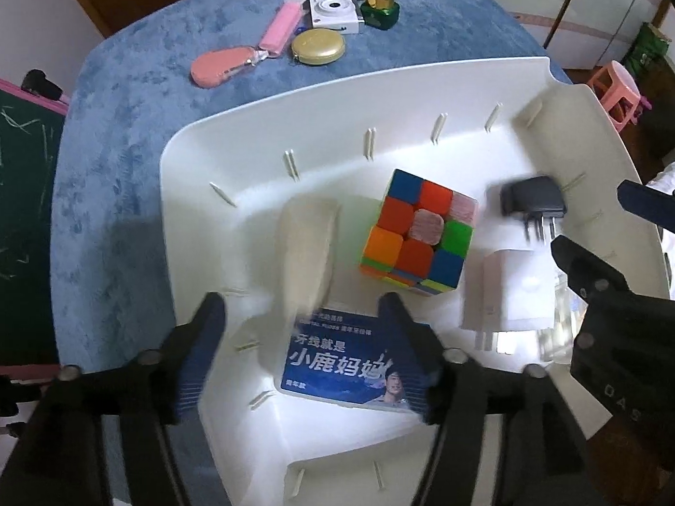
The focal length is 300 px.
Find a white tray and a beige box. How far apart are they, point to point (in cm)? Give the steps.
White tray: pixel (212, 170), depth ≈ 17.9 cm
Beige box: pixel (307, 252), depth ≈ 16.8 cm
Gap in the image plane ≈ 7.7 cm
Depth gap = 17.9 − 16.8 = 1.1 cm
Total distance = √(gap in the image plane² + depth gap²) = √(7.7² + 1.1²) = 7.8 cm
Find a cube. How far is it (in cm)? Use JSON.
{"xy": [419, 233], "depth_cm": 14.2}
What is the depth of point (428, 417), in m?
0.06
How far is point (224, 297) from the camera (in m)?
0.17
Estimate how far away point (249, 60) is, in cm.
25.4
